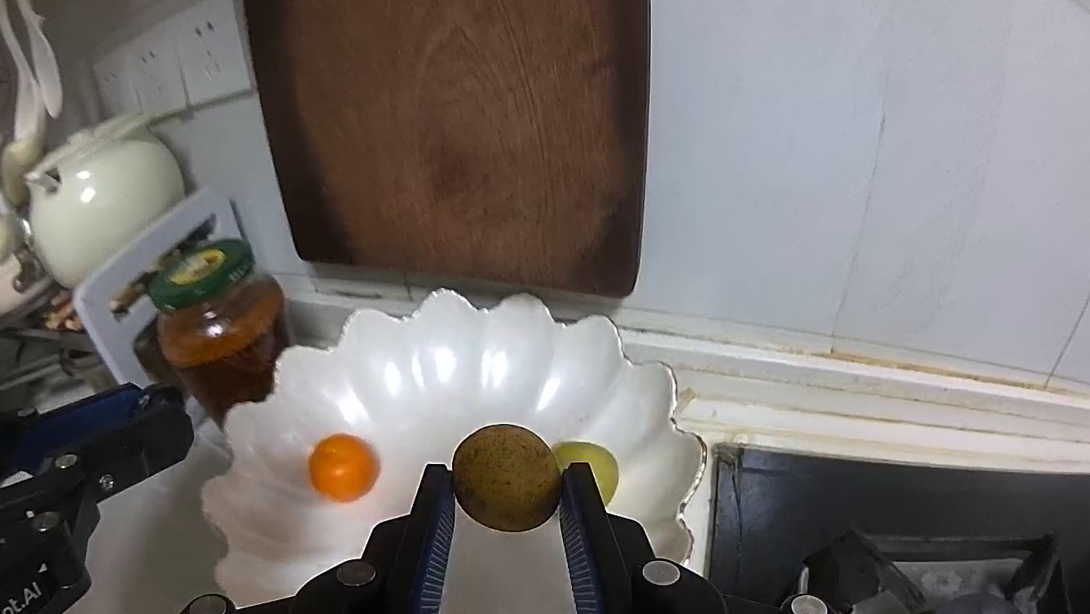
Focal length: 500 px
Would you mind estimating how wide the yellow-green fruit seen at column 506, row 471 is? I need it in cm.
2.5

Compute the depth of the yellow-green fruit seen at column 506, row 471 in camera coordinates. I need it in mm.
113

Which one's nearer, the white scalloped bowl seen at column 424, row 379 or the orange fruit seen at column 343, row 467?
orange fruit

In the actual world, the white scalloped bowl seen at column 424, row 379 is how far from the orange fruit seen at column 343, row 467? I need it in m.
0.098

